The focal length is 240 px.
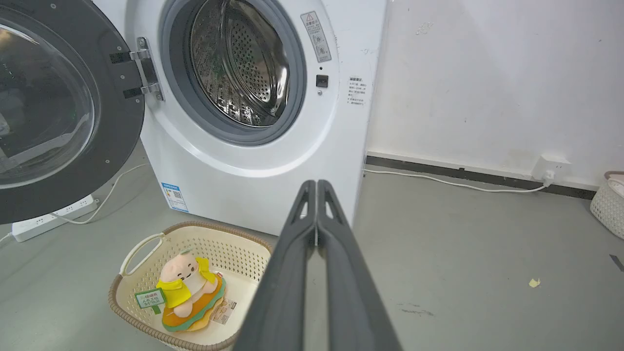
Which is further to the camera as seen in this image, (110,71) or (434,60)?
(434,60)

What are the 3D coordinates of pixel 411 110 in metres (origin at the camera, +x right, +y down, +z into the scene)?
(0.388, -0.241, 0.920)

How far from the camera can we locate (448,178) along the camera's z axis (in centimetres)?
100.6

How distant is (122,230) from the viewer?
76.8 cm

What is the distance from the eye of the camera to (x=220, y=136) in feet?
1.955

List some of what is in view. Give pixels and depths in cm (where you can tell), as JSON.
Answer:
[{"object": "washing machine door", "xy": [117, 126], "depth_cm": 52.3}, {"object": "white power strip", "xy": [49, 219]}]

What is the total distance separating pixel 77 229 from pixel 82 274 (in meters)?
0.220

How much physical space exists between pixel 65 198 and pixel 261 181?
42.0 centimetres

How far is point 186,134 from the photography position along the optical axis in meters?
0.621

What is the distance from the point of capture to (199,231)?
59.7 centimetres

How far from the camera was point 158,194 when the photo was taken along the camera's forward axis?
0.920 meters

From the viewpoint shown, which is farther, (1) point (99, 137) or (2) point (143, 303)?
(1) point (99, 137)

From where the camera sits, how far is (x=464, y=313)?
562 millimetres

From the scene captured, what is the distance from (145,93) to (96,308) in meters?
0.536

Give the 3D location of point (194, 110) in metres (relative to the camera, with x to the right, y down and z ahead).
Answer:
(-0.284, -0.152, 0.579)

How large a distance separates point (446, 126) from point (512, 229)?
41.9 cm

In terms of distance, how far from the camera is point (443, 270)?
66.1 cm

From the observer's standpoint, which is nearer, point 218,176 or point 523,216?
point 218,176
